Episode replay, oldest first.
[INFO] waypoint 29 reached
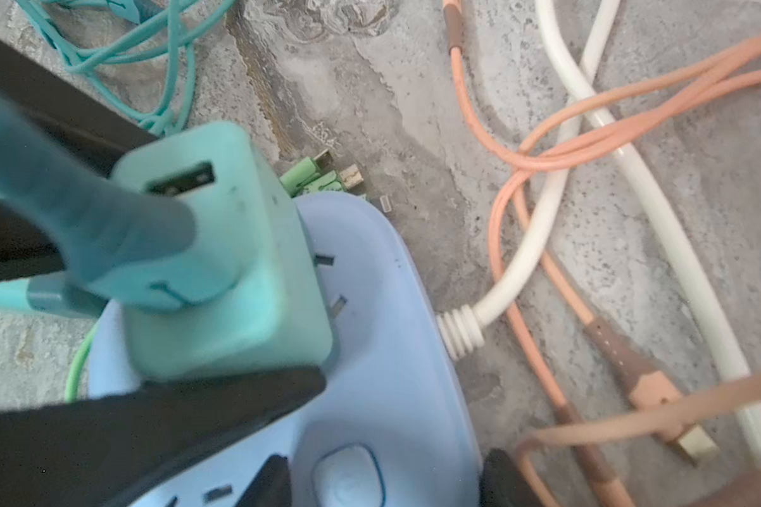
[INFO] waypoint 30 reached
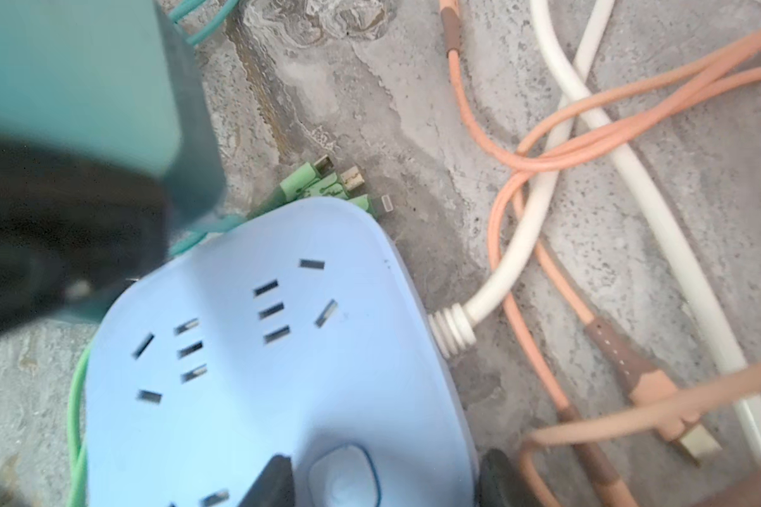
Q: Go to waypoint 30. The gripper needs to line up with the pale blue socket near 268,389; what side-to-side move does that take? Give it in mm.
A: Estimate: 28 mm left.
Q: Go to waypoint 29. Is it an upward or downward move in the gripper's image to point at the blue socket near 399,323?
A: In the picture, up.
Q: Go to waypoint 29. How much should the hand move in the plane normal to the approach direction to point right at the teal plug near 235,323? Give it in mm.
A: Move 22 mm left and 46 mm up to align with the teal plug near 235,323.
